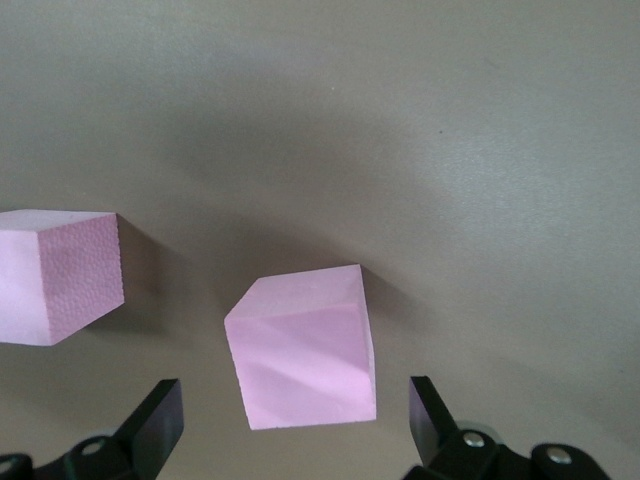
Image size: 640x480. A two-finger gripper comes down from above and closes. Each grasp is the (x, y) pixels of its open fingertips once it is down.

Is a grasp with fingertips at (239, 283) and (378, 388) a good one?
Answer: Yes

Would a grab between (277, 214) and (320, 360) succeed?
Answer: No

